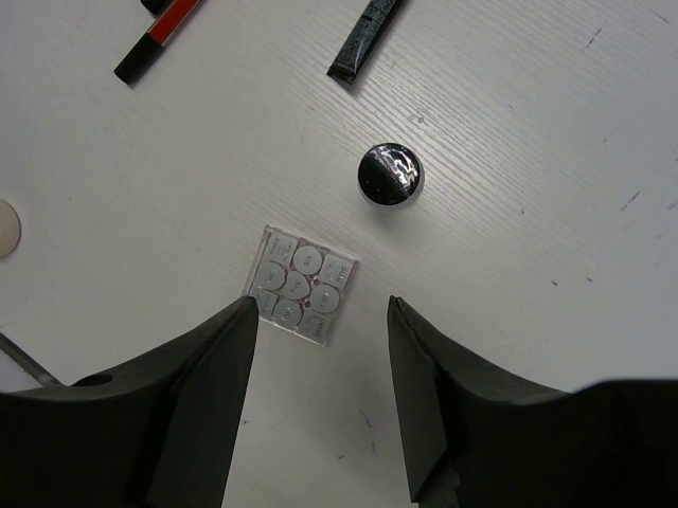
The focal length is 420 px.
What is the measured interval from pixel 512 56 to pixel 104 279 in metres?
0.34

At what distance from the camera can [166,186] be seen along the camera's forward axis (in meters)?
0.31

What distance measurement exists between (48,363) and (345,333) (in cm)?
25.4

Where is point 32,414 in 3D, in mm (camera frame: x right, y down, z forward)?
(-33, 17, 45)

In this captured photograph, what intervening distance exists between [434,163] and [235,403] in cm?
21.1

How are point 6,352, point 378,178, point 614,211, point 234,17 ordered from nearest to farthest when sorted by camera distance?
1. point 378,178
2. point 614,211
3. point 234,17
4. point 6,352

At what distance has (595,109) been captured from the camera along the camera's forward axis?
0.26 m

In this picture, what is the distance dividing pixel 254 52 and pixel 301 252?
14.5 centimetres

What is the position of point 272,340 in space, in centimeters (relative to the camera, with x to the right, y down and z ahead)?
(-4.9, 5.9, 30.8)

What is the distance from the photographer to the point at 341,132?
285 mm

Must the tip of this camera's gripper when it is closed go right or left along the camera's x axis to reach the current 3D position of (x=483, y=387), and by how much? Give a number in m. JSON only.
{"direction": "right", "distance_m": 0.031}

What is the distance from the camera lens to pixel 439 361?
0.291ft

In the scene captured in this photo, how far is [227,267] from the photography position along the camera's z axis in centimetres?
30.8

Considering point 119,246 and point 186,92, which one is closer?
point 186,92

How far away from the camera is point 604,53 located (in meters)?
0.26

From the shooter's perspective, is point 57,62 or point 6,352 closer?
point 57,62

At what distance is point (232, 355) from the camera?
0.12 m

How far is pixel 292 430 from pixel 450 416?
0.886 feet

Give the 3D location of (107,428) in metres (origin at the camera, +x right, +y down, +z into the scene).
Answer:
(-0.031, 0.022, 0.055)

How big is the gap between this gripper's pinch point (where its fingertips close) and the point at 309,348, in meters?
0.16

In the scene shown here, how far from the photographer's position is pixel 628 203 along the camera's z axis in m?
0.26

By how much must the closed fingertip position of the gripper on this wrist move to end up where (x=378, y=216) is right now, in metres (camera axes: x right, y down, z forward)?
(0.033, -0.047, 0.137)

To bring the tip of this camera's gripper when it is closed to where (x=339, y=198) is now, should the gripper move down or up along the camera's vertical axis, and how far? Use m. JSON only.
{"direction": "up", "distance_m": 0.060}

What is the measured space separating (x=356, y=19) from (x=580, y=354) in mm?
269

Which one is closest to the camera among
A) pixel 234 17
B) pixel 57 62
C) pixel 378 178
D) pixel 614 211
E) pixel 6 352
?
pixel 378 178

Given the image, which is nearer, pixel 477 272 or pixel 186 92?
pixel 477 272

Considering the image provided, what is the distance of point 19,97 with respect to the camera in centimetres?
32.2
